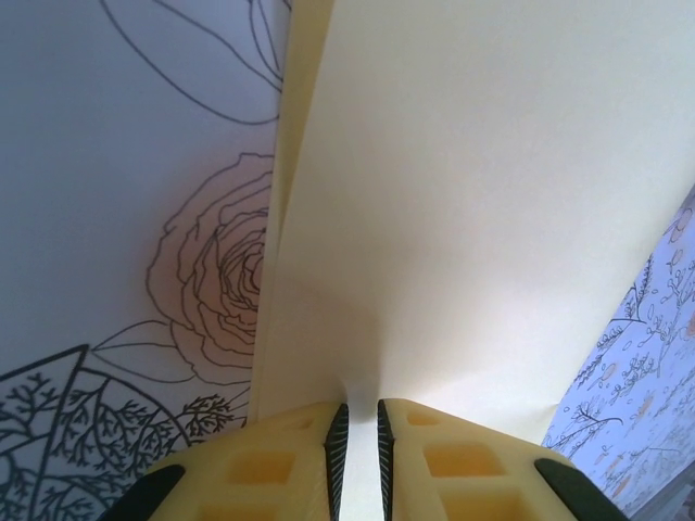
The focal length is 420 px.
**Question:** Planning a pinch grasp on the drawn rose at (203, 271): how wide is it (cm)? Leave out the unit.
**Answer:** 1.6

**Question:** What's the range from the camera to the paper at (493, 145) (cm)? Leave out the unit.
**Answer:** 7.8

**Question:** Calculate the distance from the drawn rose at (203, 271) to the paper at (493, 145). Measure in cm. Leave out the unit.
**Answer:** 5.6

